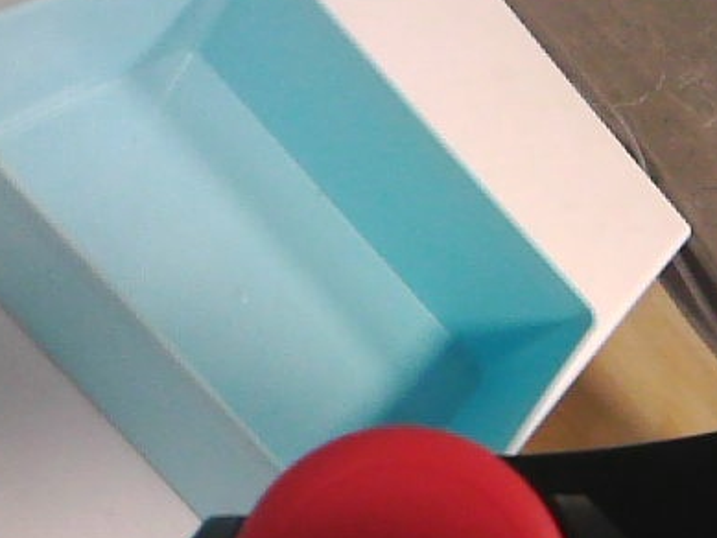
Who's farther from the camera here, the spot at (x=2, y=28) or the spot at (x=205, y=163)?
=> The spot at (x=205, y=163).
Who's farther from the camera here, the spot at (x=242, y=446) or the spot at (x=196, y=356)?
=> The spot at (x=196, y=356).
Who's farther from the camera here, the spot at (x=227, y=303) or the spot at (x=100, y=391)?
=> The spot at (x=227, y=303).
Is the gap between the camera and the spot at (x=122, y=284) smaller than 91 cm? True or false?
=> True.
